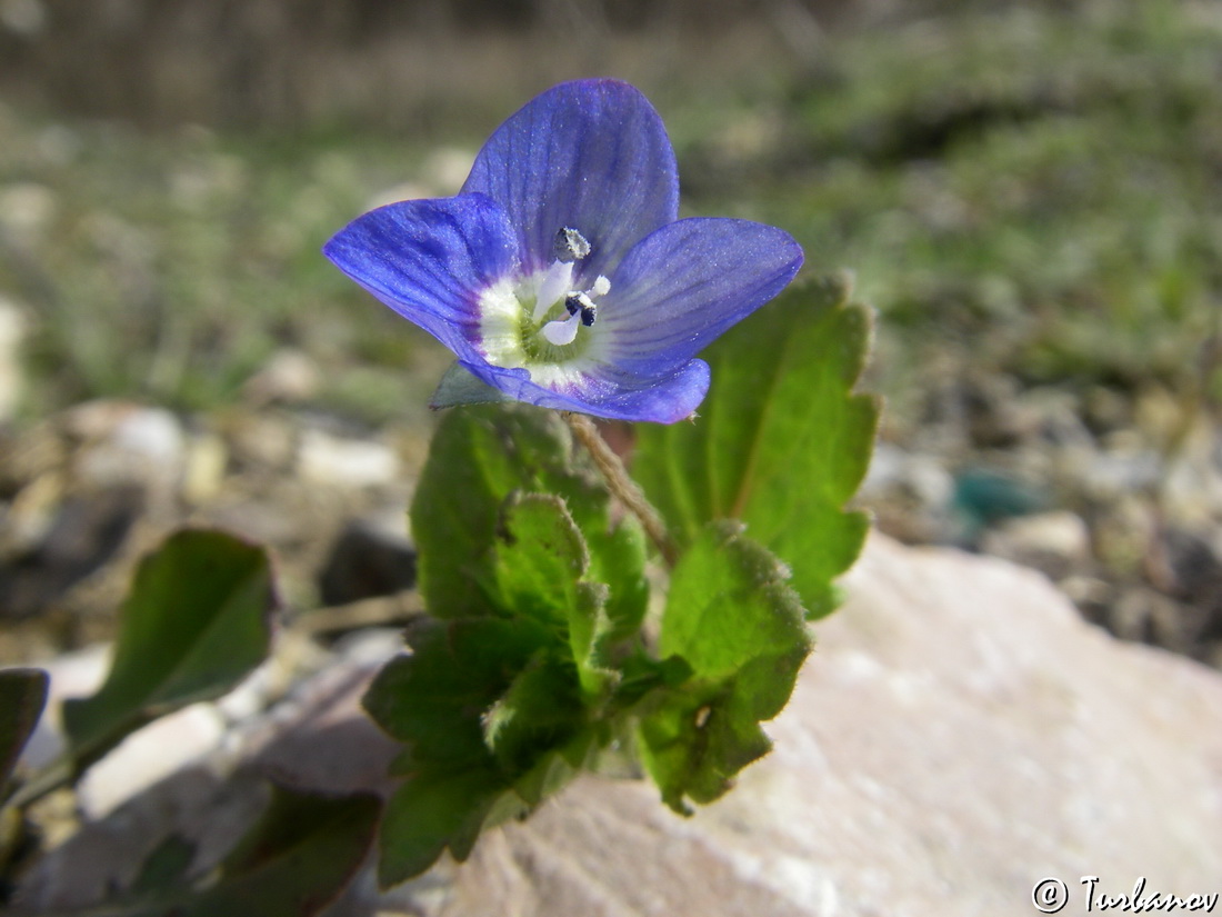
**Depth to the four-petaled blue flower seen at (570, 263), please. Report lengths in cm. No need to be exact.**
4 cm

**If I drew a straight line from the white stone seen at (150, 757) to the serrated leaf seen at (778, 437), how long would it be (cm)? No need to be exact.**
2 cm

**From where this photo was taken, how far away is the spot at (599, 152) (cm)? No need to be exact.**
4 cm

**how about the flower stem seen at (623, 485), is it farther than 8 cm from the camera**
no

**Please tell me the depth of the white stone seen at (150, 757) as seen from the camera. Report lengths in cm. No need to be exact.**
5 cm

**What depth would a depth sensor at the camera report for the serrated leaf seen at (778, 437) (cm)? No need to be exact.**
4 cm

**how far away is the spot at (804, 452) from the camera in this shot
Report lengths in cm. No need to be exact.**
4 cm

